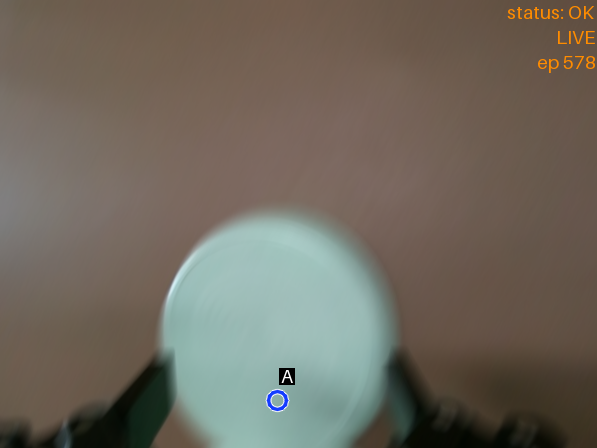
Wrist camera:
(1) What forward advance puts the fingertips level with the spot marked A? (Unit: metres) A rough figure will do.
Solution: 0.09m
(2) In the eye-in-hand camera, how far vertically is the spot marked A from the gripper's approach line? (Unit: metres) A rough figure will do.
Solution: Down by 0.07m
